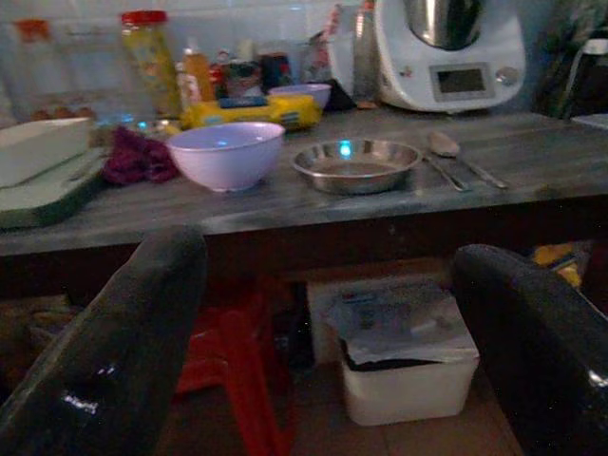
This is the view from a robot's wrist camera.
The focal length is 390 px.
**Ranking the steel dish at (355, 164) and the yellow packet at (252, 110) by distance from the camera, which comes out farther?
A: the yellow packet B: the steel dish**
A

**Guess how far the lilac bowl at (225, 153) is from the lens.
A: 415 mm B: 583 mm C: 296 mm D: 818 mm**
A

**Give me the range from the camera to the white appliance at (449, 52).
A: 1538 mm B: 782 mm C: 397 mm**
B

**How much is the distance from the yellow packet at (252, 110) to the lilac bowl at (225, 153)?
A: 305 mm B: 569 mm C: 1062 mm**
A

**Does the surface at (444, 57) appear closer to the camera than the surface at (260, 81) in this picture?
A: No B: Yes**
B

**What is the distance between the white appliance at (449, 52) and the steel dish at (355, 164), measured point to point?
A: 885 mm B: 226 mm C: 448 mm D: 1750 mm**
C

